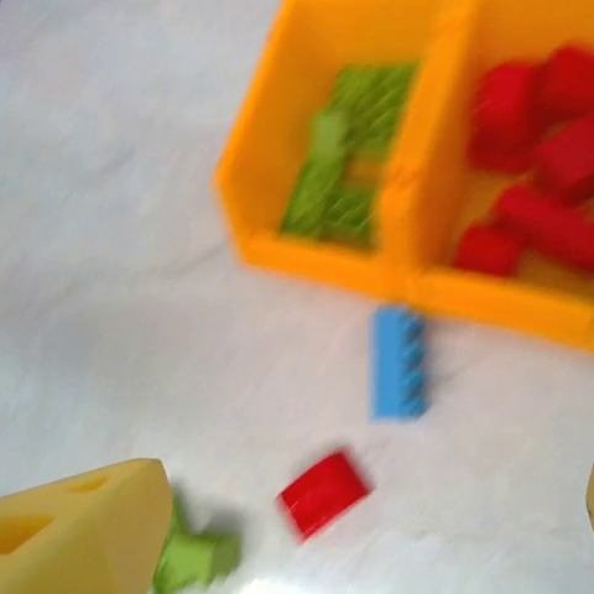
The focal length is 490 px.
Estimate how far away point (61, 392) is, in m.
0.408
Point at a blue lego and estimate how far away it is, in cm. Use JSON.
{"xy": [397, 328], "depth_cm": 27.7}
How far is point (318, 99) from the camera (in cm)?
35.0
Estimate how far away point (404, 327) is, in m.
0.276
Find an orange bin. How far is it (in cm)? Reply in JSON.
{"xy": [431, 197], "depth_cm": 25.8}
